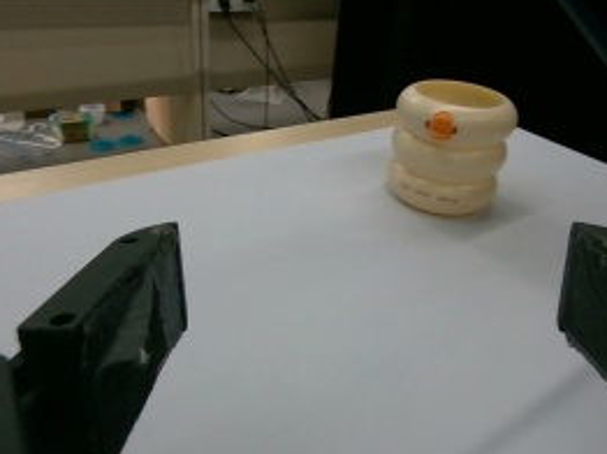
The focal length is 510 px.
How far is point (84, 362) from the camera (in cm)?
6.6
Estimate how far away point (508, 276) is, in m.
0.382
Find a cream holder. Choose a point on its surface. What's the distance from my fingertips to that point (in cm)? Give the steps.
Where the fingertips would meet: at (376, 249), depth ≈ 11.4 cm
Cream holder: at (455, 147), depth ≈ 41.7 cm
Ahead = object depth - fingertip depth = 41.7 - 11.4 = 30.3 cm
Right of the fingertips ≈ 9.1 cm
Down from the fingertips ≈ -6.4 cm
Straight-line distance = √(ahead² + right² + down²) = √(30.3² + 9.1² + (-6.4)²) = 32.3 cm
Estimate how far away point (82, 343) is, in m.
0.065
